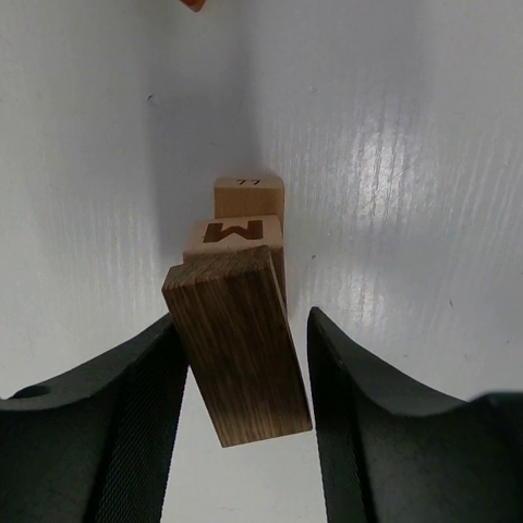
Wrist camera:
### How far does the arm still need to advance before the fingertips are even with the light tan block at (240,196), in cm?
3.2 centimeters

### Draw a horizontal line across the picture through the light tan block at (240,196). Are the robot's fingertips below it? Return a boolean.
True

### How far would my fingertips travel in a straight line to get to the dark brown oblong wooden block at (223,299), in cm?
3.8 centimeters

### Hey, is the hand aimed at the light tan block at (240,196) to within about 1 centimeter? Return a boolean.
False

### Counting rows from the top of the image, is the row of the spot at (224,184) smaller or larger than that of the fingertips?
Smaller

